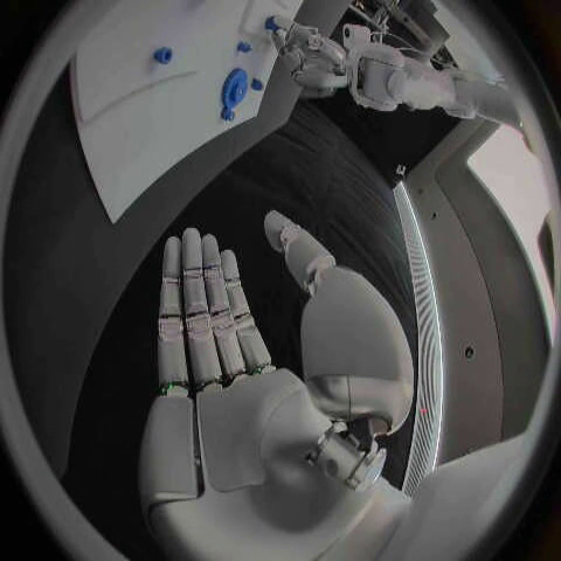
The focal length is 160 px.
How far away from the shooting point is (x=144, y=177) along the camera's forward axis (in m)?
0.14
